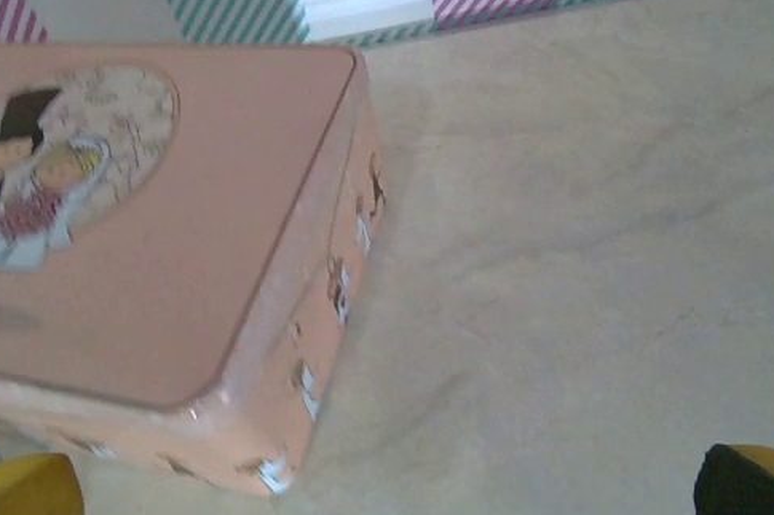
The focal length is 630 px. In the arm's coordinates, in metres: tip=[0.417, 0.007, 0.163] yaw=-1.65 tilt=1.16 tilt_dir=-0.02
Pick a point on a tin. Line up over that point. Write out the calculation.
Tin: at (117, 231)
Where the gripper would land: below the picture
Offset right in the picture: about -0.109 m
Offset up in the picture: about 0.122 m
Picture right, in the arm's axes = (cos(yaw), sin(yaw)) = (cos(-1.65), sin(-1.65)) = (-0.079, -0.997)
Picture up, in the arm's axes = (-sin(yaw), cos(yaw)) = (0.997, -0.079)
Move = offset right * picture right + offset up * picture up = -0.109 * (-0.079, -0.997) + 0.122 * (0.997, -0.079) = (0.130, 0.099) m
Target = tip + move = (0.417, 0.007) + (0.130, 0.099) = (0.547, 0.106) m
Length of the move = sqrt(0.130^2 + 0.099^2) = 0.163 m
Lined up before moving (within 0.02 m)? 0.163 >= 0.02, so no
